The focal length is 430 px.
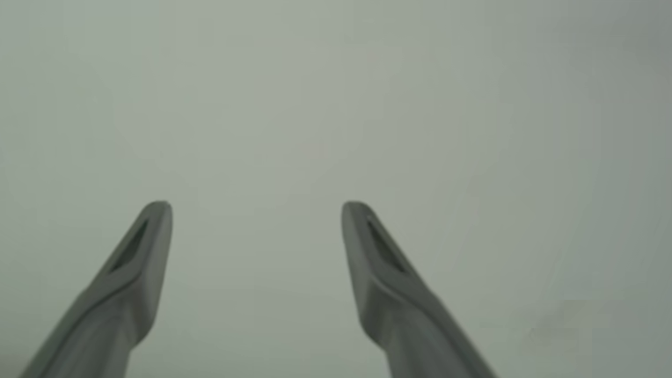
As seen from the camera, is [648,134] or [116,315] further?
[648,134]

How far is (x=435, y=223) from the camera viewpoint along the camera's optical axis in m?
0.569

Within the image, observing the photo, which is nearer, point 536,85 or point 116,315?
point 116,315

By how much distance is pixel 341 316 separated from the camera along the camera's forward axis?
579mm

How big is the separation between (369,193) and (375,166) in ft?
0.114

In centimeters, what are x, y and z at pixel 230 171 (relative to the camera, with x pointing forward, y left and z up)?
(55.4, 13.9, 2.3)

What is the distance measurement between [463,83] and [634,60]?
0.190 metres

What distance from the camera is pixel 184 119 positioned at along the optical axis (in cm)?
54.4

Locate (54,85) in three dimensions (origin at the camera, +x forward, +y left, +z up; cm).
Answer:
(53.3, 38.6, 14.4)

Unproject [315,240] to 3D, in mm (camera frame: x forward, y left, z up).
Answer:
(567, 28, -66)

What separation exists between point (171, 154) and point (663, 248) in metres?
0.613

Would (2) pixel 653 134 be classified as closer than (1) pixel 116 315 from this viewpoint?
No

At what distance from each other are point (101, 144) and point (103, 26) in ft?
0.518

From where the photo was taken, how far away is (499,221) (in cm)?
57.0

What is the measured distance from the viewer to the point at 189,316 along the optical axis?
57.3cm

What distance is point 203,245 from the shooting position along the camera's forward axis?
562mm

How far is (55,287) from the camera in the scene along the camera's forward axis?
562 millimetres

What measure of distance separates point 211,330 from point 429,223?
32.2 cm

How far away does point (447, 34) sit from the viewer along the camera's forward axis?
547 mm

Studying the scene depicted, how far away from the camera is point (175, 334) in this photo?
574 mm

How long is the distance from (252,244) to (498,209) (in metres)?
0.307
